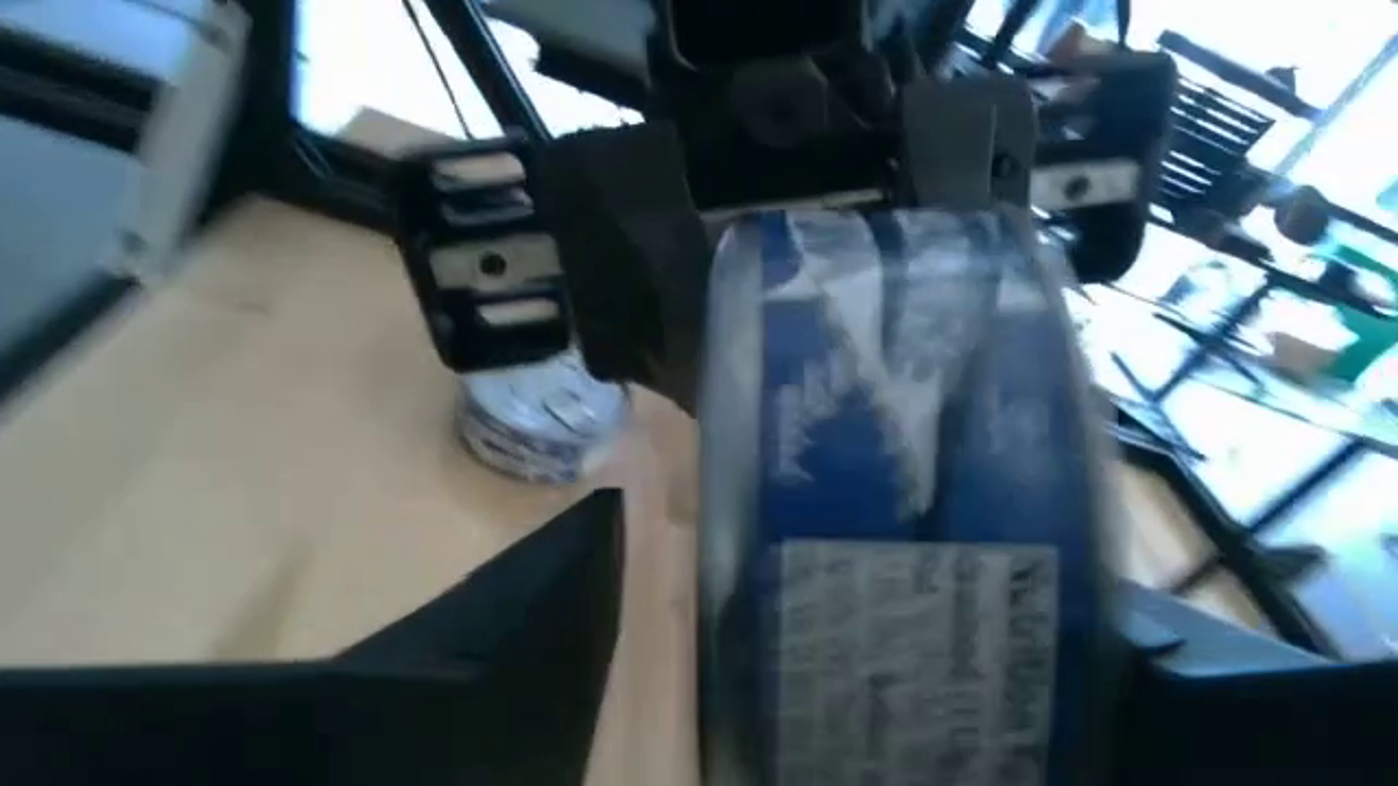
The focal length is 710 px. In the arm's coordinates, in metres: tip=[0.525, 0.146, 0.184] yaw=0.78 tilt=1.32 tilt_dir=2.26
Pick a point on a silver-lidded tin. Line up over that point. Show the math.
Silver-lidded tin: at (540, 415)
Spot straight below the gripper: below the picture
Offset right in the picture ≈ -0.043 m
Offset up in the picture ≈ 0.184 m
Picture right, in the arm's axes = (cos(yaw), sin(yaw)) = (cos(0.78), sin(0.78)) = (0.711, 0.703)
Picture up, in the arm's axes = (-sin(yaw), cos(yaw)) = (-0.703, 0.711)
Move = offset right × picture right + offset up × picture up = -0.043 × (0.711, 0.703) + 0.184 × (-0.703, 0.711) = (-0.160, 0.101) m
Target = tip + move = (0.525, 0.146) + (-0.160, 0.101) = (0.365, 0.247) m
Length of the move = √((-0.160)² + 0.101²) = 0.189 m
Lined up before the move (within 0.02 m)? 0.189 ≥ 0.02, so no
